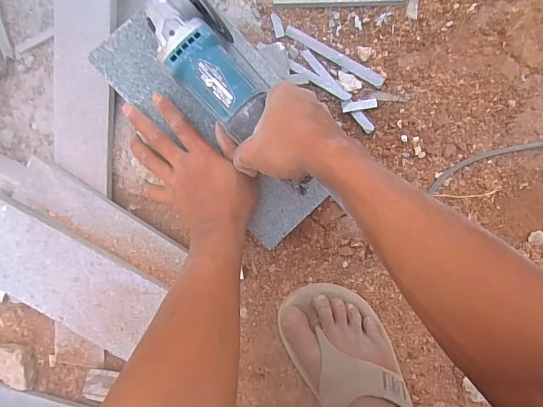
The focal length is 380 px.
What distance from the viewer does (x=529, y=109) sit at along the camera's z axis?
18.22 inches

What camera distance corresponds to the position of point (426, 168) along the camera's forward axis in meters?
0.489

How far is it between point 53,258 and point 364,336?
430 mm

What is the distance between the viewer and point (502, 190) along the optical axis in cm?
47.6

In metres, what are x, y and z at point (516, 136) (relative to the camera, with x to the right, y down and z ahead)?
(0.323, -0.089, 0.472)

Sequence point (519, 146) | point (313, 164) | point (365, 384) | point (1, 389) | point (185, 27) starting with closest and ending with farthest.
point (313, 164) → point (185, 27) → point (365, 384) → point (519, 146) → point (1, 389)

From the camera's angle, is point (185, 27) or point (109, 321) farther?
point (109, 321)

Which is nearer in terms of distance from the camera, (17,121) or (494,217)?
(494,217)

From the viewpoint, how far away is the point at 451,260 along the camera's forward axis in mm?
240

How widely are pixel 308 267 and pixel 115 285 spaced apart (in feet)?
0.873

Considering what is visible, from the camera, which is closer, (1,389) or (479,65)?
(479,65)

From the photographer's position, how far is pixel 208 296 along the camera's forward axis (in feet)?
1.084

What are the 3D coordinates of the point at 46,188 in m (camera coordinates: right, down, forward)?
(-0.302, -0.020, 0.544)

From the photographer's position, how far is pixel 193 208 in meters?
0.431

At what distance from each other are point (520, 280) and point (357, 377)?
0.859 ft

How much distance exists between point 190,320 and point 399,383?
27.9 cm

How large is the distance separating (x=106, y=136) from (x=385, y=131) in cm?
37.4

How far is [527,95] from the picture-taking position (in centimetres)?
46.3

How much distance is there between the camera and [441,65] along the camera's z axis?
485 millimetres

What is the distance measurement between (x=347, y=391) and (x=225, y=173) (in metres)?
0.279

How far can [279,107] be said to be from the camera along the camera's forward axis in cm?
35.6

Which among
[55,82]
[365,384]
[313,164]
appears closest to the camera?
[313,164]

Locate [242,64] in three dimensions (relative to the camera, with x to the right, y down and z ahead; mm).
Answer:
(-33, -166, 455)
